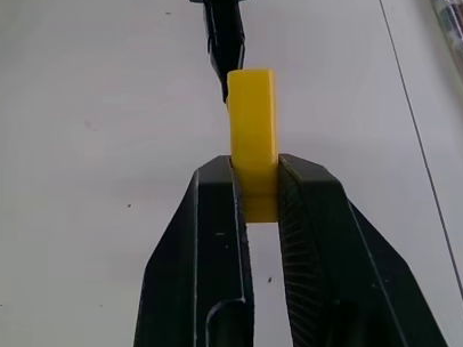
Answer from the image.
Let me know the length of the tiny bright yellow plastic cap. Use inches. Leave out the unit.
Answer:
1.3
